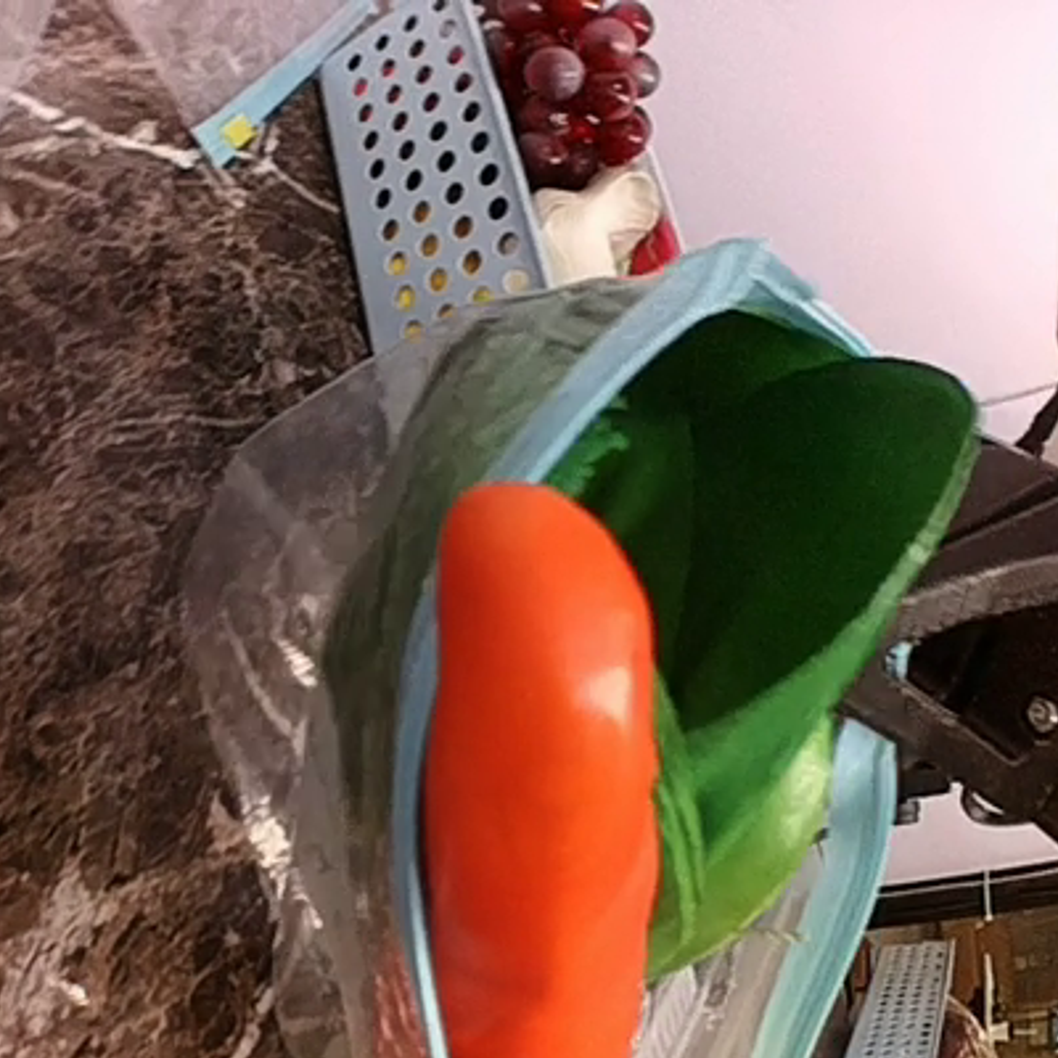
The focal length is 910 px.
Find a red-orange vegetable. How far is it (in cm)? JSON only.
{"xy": [543, 755], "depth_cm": 7.0}
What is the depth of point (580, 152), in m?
0.294
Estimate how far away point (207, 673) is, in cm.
24.1
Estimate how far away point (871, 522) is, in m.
0.103
